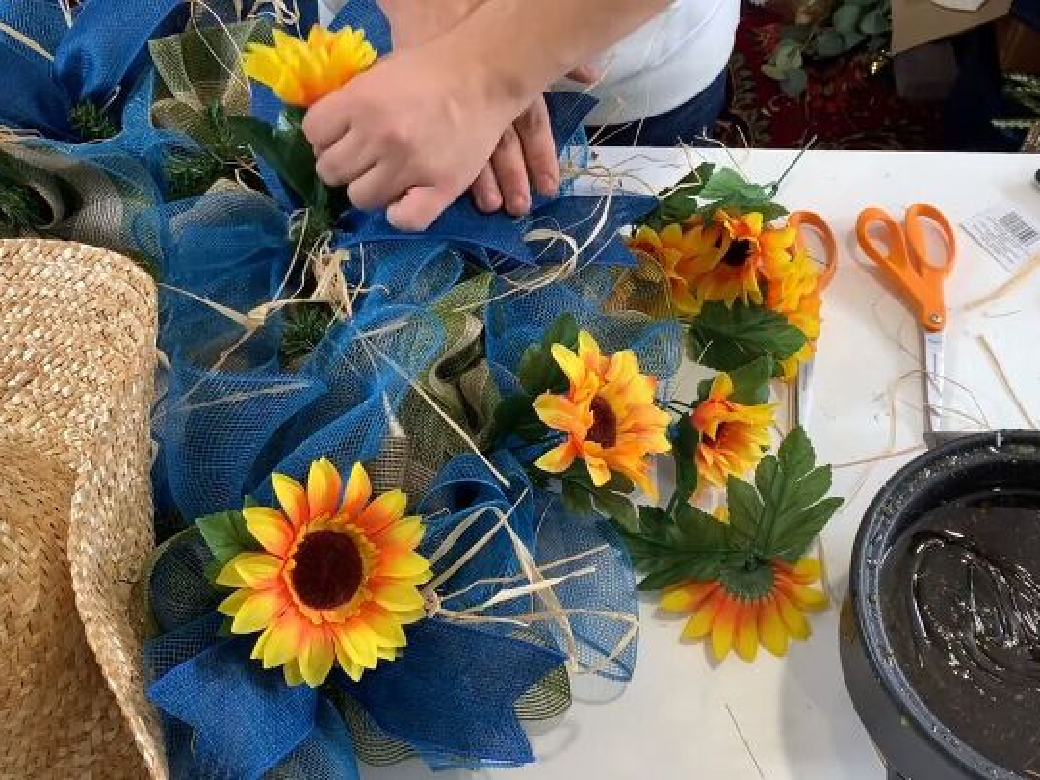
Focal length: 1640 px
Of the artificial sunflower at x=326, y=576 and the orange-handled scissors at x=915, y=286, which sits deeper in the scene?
orange-handled scissors

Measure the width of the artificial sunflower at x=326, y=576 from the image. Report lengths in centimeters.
13.0

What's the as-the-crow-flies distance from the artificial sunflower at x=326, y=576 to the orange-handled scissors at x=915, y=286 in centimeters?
53.1

